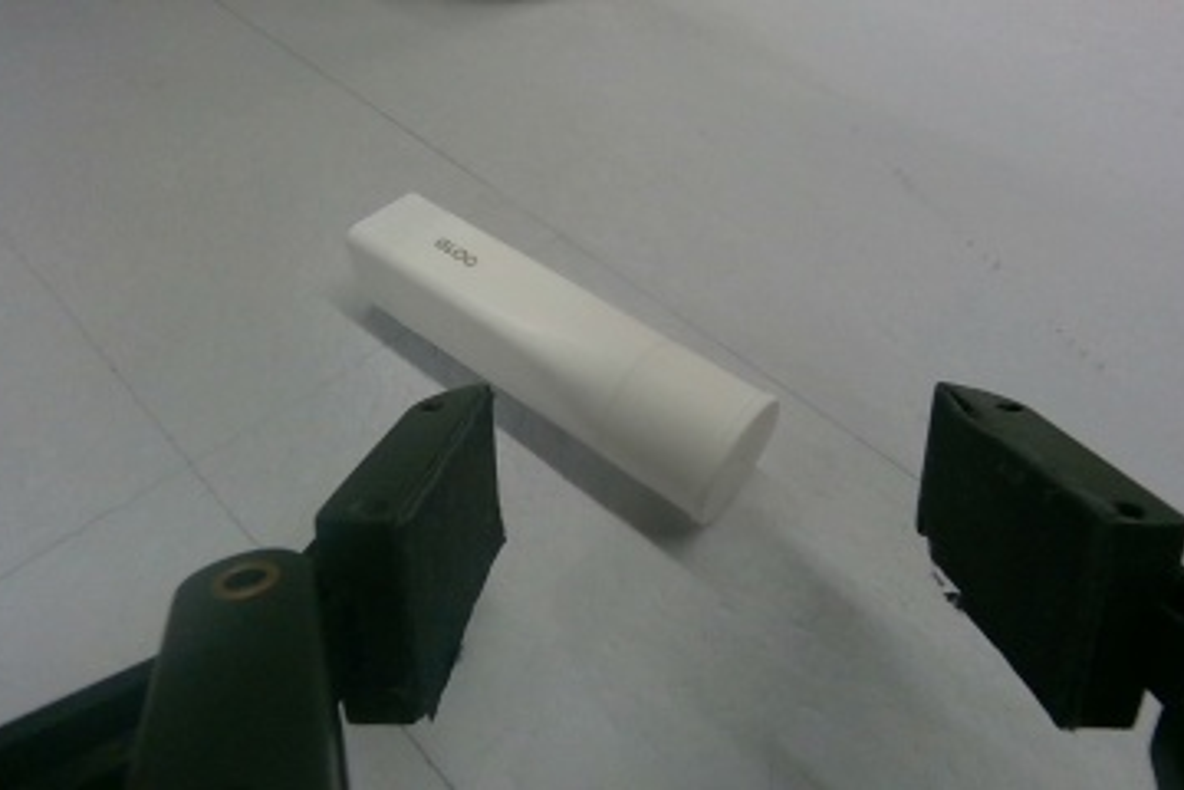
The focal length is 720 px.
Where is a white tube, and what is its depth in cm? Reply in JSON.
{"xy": [636, 396], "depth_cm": 11.9}
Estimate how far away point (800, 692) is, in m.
0.113
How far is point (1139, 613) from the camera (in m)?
0.066
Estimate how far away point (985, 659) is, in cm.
11.8
